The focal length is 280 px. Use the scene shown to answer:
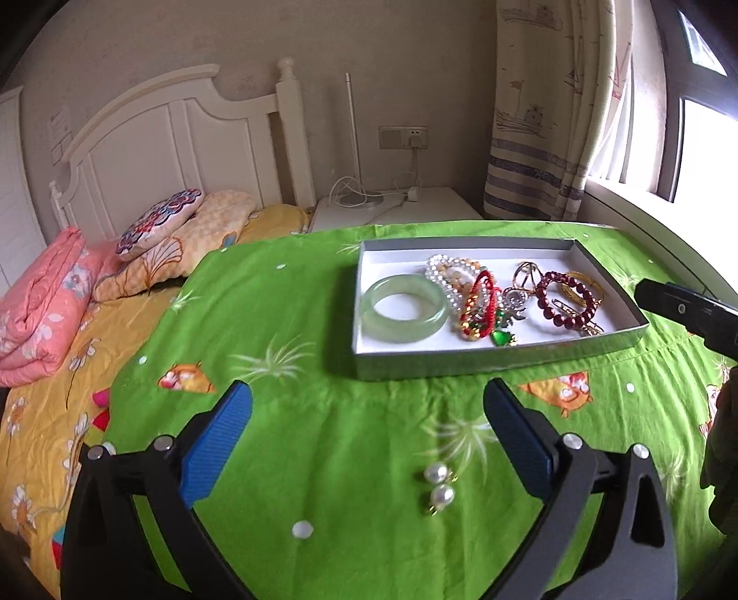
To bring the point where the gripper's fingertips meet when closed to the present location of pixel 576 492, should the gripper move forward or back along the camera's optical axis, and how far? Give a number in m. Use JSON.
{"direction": "back", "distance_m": 0.087}

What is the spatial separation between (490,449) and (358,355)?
0.363 feet

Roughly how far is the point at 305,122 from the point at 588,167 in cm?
89.1

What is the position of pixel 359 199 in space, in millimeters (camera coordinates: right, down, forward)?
(-30, -355, 924)

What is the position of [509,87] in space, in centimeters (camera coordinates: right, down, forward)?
(40.5, -61.8, 55.9)

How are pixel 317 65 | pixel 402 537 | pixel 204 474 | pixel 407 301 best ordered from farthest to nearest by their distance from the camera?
pixel 317 65 → pixel 407 301 → pixel 402 537 → pixel 204 474

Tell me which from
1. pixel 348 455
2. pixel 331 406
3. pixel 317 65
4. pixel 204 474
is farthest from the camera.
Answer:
pixel 317 65

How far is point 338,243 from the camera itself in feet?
1.25

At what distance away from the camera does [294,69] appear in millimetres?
714

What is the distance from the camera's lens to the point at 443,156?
949mm

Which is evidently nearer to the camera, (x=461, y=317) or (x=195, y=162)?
(x=461, y=317)

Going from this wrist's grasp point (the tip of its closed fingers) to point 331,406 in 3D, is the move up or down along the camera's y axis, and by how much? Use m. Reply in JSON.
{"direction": "down", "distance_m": 0.038}

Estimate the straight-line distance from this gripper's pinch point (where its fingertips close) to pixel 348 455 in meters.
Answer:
0.07

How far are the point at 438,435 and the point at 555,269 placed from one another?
265 mm

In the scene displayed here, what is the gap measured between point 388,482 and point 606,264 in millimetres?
411

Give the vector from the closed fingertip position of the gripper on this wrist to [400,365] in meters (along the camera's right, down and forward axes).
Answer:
(0.023, 0.008, 0.064)

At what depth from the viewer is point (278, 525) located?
12.6 cm

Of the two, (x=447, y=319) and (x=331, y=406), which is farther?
(x=447, y=319)

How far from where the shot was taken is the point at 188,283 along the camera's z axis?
340 mm

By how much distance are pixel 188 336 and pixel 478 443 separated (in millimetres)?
287

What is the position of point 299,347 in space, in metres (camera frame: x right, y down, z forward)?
(-0.059, 0.038, 0.239)

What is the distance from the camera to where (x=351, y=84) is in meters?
0.77

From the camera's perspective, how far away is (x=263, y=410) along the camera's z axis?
19.2 cm

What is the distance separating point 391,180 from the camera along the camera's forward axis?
39.53 inches

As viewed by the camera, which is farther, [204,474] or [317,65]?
[317,65]

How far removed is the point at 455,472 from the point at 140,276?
90.2 cm

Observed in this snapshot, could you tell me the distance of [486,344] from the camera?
8.88 inches
